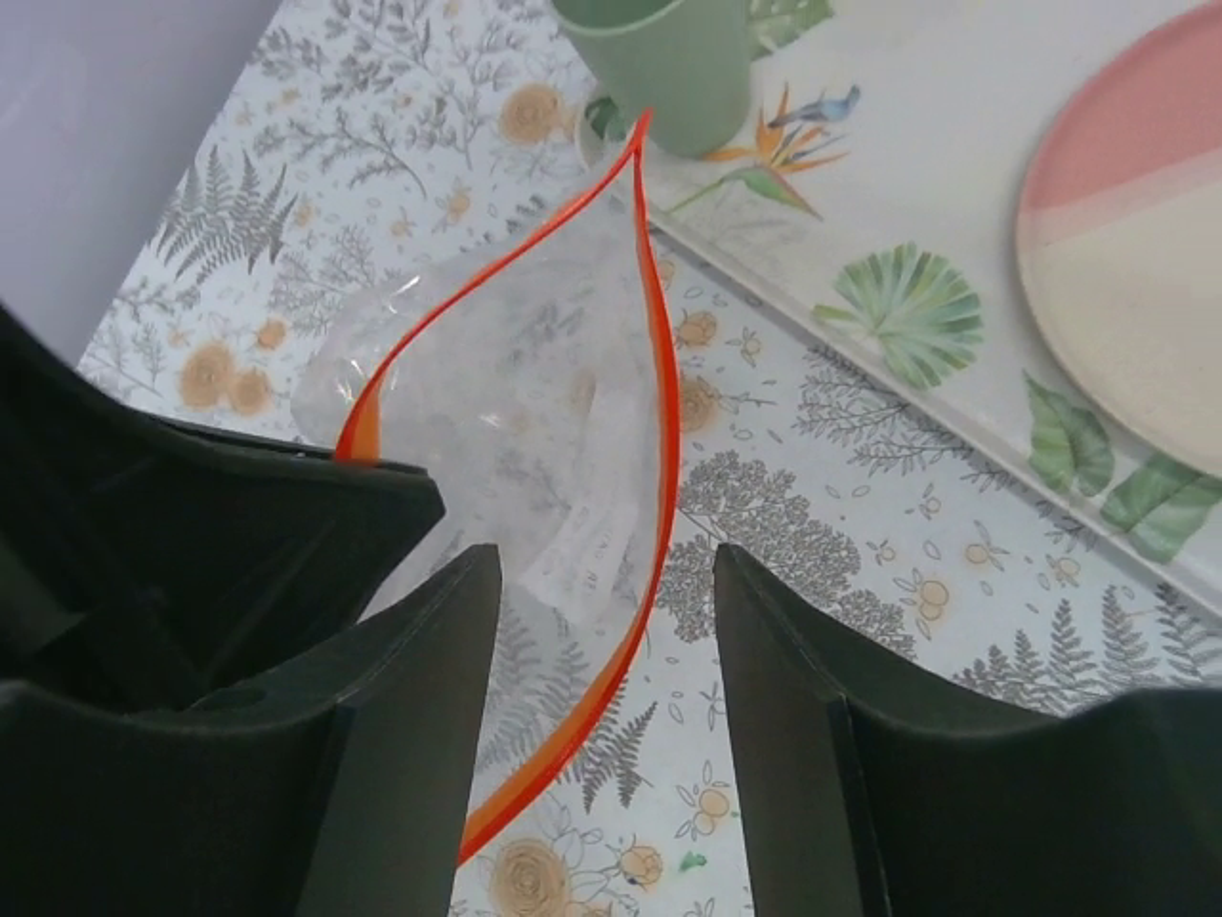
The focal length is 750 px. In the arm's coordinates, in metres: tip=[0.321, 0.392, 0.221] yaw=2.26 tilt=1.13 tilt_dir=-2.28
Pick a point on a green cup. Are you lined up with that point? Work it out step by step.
Green cup: at (673, 58)
Where the gripper would land if lowered vertically: (767, 609)
Error right in the image ≈ -0.013 m
Error up in the image ≈ 0.218 m
Image right, in the arm's axes = (cos(yaw), sin(yaw)) = (cos(2.26), sin(2.26)) = (-0.636, 0.772)
Image up, in the arm's axes = (-sin(yaw), cos(yaw)) = (-0.772, -0.636)
Move = error right * image right + error up * image up = -0.013 * (-0.636, 0.772) + 0.218 * (-0.772, -0.636) = (-0.160, -0.149) m
Goal = tip + move = (0.321, 0.392) + (-0.160, -0.149) = (0.161, 0.243) m
Length of the move = sqrt((-0.160)^2 + (-0.149)^2) = 0.219 m
Lined up (within 0.02 m)? 0.219 >= 0.02, so no
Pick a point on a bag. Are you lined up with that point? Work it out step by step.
Bag: at (558, 449)
Where the gripper would land if lowered vertically: (767, 609)
Error right in the image ≈ -0.102 m
Error up in the image ≈ 0.081 m
Image right, in the arm's axes = (cos(yaw), sin(yaw)) = (cos(2.26), sin(2.26)) = (-0.636, 0.772)
Image up, in the arm's axes = (-sin(yaw), cos(yaw)) = (-0.772, -0.636)
Move = error right * image right + error up * image up = -0.102 * (-0.636, 0.772) + 0.081 * (-0.772, -0.636) = (0.002, -0.130) m
Goal = tip + move = (0.321, 0.392) + (0.002, -0.130) = (0.323, 0.262) m
Length of the move = sqrt(0.002^2 + (-0.130)^2) = 0.130 m
Lined up (within 0.02 m)? 0.130 >= 0.02, so no
